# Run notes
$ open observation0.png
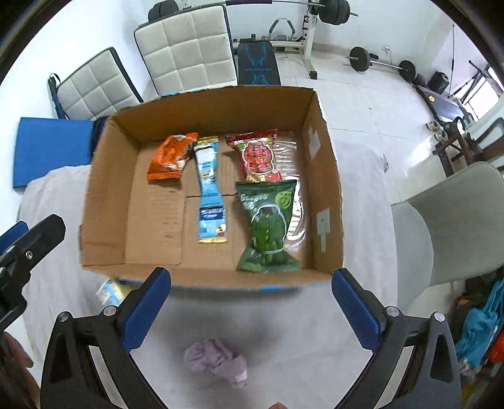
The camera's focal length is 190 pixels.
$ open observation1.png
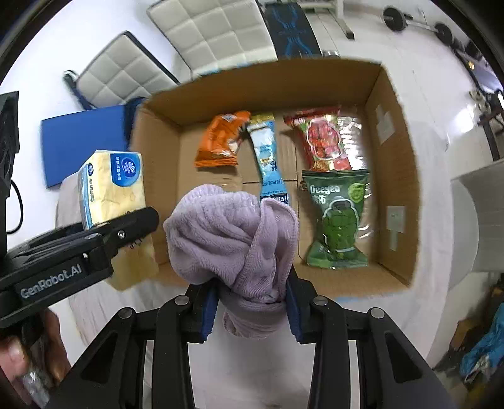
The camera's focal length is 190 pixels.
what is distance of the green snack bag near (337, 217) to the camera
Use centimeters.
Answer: It's about 20.0 centimetres away.
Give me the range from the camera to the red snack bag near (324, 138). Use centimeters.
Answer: I'd estimate 22.4 centimetres.
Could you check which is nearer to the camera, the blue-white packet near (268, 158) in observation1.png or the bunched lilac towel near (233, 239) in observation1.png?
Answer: The bunched lilac towel is the nearer one.
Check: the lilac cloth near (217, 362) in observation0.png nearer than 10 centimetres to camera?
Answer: No
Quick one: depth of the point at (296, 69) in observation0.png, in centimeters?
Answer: I'd say 130.9 centimetres.
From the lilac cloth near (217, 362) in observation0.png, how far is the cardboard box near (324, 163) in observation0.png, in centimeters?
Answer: Around 31.0 centimetres.
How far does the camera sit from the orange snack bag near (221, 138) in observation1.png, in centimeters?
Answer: Depth: 25.5 centimetres.
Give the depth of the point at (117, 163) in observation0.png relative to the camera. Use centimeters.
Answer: Roughly 26.8 centimetres.
